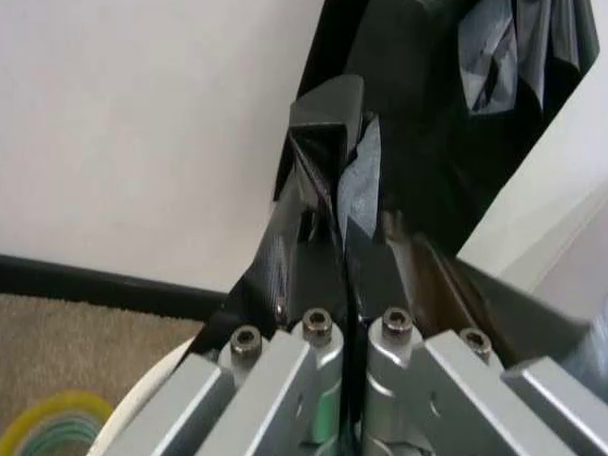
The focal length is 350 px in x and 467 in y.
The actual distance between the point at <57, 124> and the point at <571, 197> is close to 750 mm.
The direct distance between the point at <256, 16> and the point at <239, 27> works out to 20 mm.
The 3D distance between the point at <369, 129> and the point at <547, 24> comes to 341 mm.
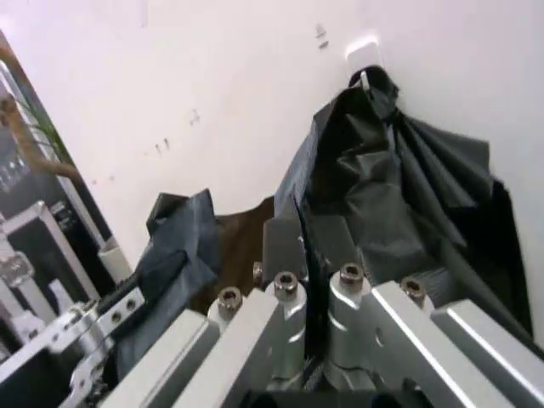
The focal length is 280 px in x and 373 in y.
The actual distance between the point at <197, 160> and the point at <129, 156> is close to 199 mm.
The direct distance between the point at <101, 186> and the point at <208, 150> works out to 371 mm.
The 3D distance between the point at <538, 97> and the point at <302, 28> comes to 332 mm.
